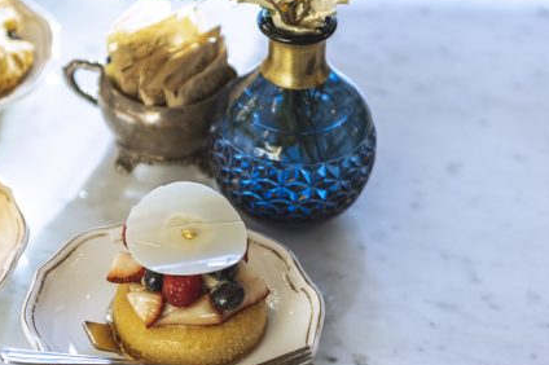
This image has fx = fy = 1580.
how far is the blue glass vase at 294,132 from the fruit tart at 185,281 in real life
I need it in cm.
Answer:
~12.5 centimeters
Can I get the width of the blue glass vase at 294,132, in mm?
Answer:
~92 millimeters
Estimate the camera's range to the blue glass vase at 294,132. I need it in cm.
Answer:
~90.3 centimeters
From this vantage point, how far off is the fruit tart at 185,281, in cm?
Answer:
~83.7 centimeters
